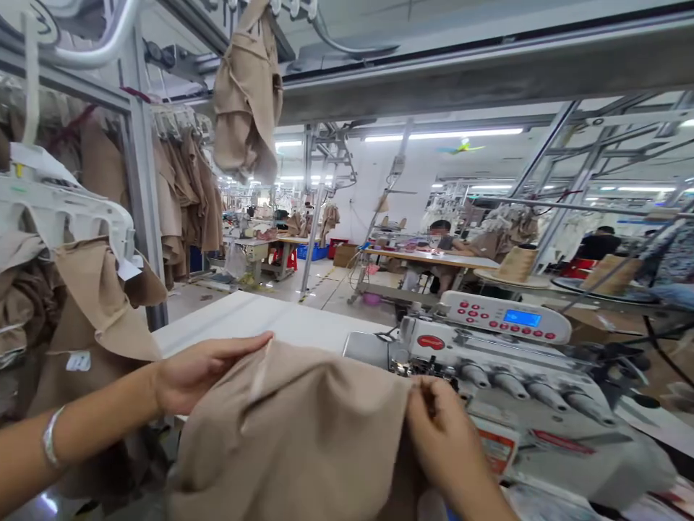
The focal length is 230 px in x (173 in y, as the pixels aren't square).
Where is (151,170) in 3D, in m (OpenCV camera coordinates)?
(-0.538, -0.341, 0.504)

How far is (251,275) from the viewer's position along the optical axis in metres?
2.439

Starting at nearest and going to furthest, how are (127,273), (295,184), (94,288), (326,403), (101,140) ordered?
(326,403), (94,288), (127,273), (101,140), (295,184)

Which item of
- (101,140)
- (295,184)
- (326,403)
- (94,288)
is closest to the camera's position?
(326,403)

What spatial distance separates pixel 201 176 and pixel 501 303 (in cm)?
102.7

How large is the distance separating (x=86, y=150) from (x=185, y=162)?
34.5 centimetres

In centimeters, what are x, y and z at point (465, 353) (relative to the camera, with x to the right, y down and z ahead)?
(15.6, 17.2, 38.2)

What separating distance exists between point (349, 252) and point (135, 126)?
12.643 ft

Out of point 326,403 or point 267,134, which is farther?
point 267,134

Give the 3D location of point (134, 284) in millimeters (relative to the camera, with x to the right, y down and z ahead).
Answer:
(-344, 53, 293)

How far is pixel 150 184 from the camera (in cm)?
51.7

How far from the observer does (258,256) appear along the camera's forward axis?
2.173m

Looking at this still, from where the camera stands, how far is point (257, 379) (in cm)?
14.9

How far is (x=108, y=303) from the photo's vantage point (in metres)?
0.227

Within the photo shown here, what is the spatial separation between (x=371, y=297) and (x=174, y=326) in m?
2.528

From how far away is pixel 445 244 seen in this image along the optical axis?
2718 mm

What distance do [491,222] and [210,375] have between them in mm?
2989

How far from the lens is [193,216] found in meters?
0.843

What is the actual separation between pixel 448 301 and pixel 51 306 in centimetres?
64.4

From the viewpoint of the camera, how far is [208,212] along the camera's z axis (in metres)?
0.810

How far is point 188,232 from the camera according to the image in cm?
85.1

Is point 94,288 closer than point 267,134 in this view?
Yes
